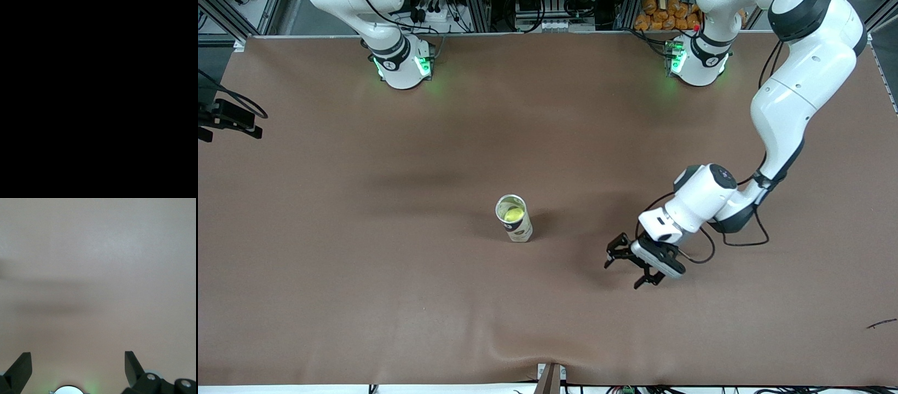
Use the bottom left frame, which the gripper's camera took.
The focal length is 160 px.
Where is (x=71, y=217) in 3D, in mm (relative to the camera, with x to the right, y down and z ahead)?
(-92, -276, 545)

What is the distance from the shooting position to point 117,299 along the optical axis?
2.035 feet

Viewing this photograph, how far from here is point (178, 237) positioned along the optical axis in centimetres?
57.8

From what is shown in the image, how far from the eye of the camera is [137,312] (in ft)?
2.084

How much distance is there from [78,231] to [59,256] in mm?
112

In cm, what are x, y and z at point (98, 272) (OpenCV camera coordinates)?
(0.0, -8.9, 59.3)

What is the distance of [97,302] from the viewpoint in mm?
619

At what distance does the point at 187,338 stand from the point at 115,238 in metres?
0.497

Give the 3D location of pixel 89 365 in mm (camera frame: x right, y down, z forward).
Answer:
(-37, 300, 680)

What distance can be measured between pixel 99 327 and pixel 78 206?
0.452 meters

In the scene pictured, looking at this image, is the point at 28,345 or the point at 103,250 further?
the point at 28,345

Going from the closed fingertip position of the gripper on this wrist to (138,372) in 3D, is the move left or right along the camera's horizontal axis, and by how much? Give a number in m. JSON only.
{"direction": "right", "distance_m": 0.050}

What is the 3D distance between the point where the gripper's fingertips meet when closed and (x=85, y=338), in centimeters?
50.2

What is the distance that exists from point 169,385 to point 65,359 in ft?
2.066

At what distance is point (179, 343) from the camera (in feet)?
2.208

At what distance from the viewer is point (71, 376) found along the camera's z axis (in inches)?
27.12

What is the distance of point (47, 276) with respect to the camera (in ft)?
1.925

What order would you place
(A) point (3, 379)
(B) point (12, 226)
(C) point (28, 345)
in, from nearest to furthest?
(A) point (3, 379), (B) point (12, 226), (C) point (28, 345)

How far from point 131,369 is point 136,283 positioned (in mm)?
510

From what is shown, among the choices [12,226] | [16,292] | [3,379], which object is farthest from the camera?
[16,292]

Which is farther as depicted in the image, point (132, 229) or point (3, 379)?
point (132, 229)

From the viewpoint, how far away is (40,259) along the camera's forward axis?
22.54 inches

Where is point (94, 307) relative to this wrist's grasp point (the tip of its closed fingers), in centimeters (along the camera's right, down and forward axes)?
(0.8, -1.3, 46.1)

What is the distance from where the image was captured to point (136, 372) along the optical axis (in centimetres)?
11.6

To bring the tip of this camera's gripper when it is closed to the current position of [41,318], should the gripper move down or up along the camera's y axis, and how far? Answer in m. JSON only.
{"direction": "down", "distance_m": 0.031}

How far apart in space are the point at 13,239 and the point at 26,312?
0.277 metres

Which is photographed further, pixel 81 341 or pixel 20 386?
pixel 81 341
